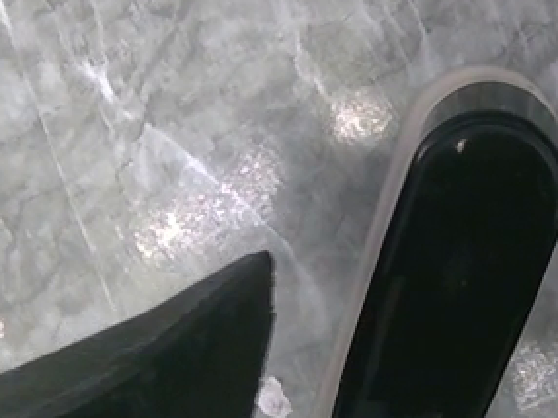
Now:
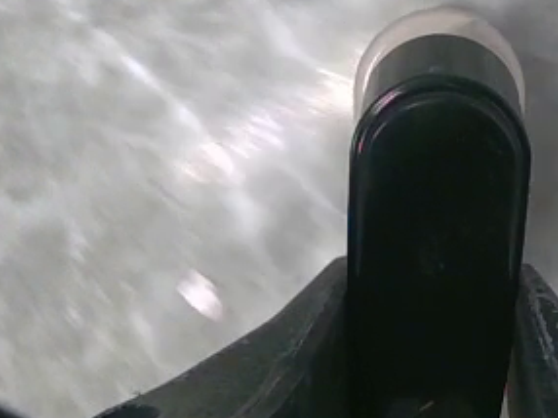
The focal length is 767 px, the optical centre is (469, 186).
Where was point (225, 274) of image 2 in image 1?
[295, 373]
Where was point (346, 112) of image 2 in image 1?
hidden
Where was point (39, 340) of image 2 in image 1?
out of view
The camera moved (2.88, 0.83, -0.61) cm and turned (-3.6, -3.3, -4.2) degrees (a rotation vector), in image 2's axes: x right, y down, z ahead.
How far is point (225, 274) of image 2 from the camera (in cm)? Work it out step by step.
In image 1: (295, 373)
Lens distortion: small
Corrected for the turn = (295, 373) rotated by (3.6, 3.3, 4.2) degrees = (332, 310)
Shift in x = 332 - 225 = 107 px
Pixels from centre = 332 - 469 = -137 px
Depth = (focal length * move right - pixels from centre * move ahead) / shift = (767 * 2.88 - (-137) * (-0.61)) / 107 = (2208.96 - 83.57) / 107 = 2125.39 / 107 = 19.9 cm
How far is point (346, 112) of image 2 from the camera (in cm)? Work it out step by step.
In image 1: hidden, so can't triangulate
Depth by eye ≈ 18.9 cm
